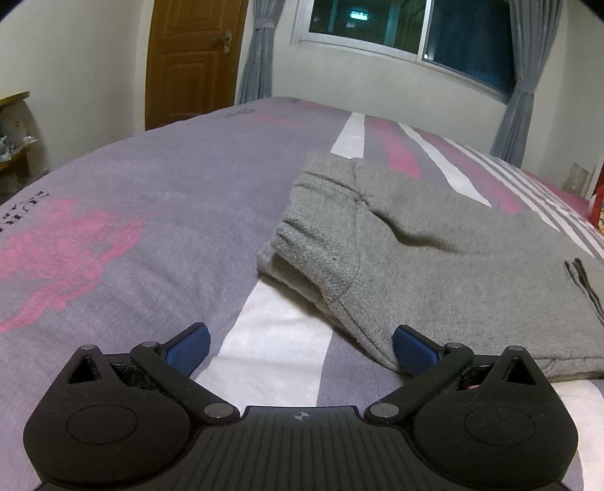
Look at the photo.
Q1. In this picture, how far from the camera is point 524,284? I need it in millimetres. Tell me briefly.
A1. The camera is separated from point 524,284 by 163 millimeters.

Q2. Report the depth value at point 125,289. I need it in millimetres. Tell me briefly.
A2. Point 125,289 lies at roughly 136 millimeters from the camera.

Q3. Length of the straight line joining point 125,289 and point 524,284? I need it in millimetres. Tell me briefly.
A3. As the crow flies, point 125,289 to point 524,284 is 269 millimeters.

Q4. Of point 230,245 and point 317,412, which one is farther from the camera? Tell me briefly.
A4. Out of point 317,412 and point 230,245, the one further from the camera is point 230,245.

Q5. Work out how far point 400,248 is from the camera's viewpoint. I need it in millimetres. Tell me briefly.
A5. Point 400,248 appears at a camera distance of 206 millimeters.

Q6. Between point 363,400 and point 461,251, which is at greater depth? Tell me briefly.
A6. In this photo, of point 363,400 and point 461,251, the more distant one is point 461,251.

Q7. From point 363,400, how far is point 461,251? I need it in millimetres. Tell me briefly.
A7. The distance from point 363,400 to point 461,251 is 155 millimeters.

